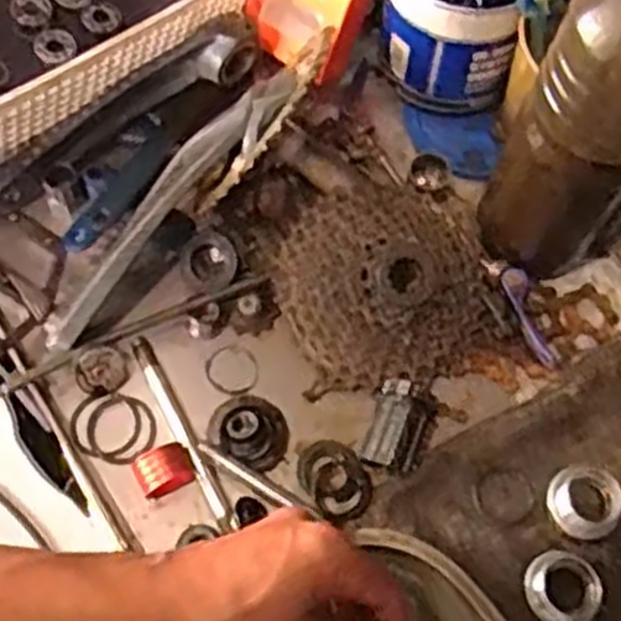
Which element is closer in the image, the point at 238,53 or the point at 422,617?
the point at 422,617

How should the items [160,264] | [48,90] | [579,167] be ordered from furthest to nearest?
[160,264] → [48,90] → [579,167]

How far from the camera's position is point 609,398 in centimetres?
58.6

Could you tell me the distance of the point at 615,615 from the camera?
537 mm

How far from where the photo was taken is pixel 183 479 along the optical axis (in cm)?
54.2

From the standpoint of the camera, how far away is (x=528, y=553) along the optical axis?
54.7 centimetres

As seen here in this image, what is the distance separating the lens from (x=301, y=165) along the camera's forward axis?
58.5 centimetres

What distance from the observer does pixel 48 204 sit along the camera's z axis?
611 millimetres

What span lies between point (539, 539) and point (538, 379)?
100mm

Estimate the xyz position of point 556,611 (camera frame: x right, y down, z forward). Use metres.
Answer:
(0.141, 0.173, 0.536)

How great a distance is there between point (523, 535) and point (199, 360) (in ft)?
0.741

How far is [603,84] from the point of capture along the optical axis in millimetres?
433

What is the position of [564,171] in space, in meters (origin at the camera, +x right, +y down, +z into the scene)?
(0.137, -0.075, 0.503)

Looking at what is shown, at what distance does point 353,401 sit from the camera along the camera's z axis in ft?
1.914

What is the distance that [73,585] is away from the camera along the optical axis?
1.312 ft

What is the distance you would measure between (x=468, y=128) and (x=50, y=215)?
293mm

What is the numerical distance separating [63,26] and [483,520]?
43.9 cm

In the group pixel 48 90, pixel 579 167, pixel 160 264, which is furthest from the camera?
pixel 160 264

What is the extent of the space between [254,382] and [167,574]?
7.34 inches

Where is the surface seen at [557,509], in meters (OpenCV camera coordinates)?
(0.149, 0.120, 0.564)

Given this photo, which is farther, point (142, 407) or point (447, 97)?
point (447, 97)

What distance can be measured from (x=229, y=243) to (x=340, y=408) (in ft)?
0.422
